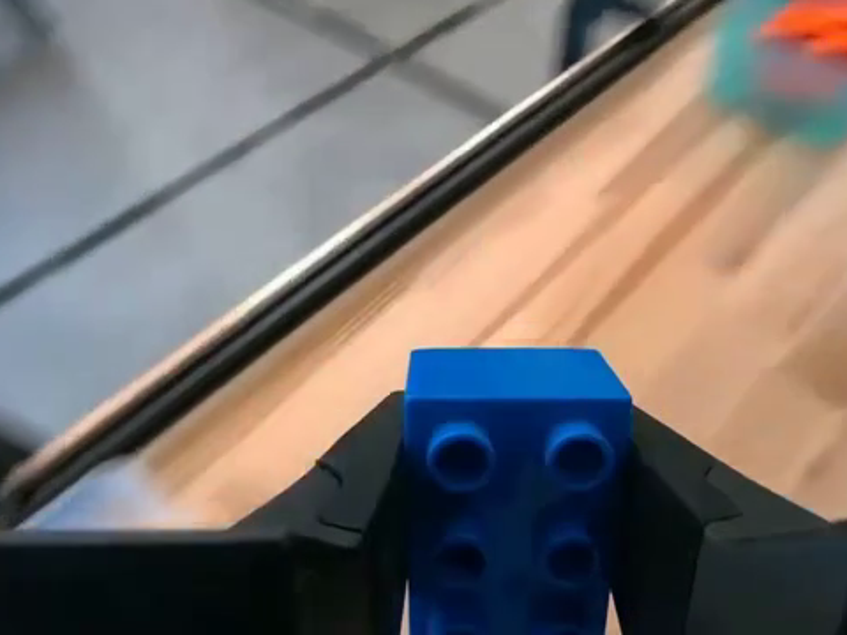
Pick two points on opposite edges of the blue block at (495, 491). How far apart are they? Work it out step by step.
Actual span ≈ 3.1 cm
Endpoints: (408, 491), (620, 491)
Span in the image = 620 - 408 = 212 px
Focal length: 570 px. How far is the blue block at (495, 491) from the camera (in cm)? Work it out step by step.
Distance = focal length × actual span / span in the image = 570 × 3.1 / 212 = 8.3 cm
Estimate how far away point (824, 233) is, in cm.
38.4
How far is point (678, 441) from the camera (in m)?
0.083
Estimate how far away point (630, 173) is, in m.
0.429
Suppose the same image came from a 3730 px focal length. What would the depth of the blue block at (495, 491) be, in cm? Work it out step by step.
Distance = focal length × actual span / span in the image = 3730 × 3.1 / 212 = 54.5 cm
